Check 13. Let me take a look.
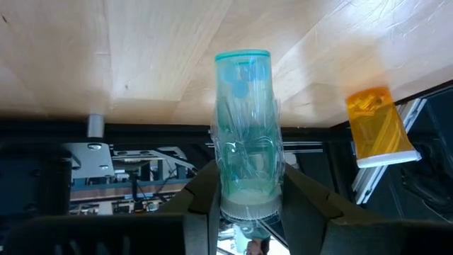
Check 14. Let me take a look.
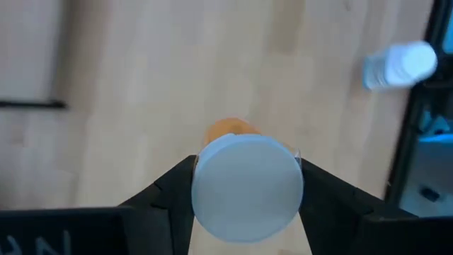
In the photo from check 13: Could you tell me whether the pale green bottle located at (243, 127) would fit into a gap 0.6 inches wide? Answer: No
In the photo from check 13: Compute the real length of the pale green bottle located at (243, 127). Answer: Roughly 2.5 inches at its longest.
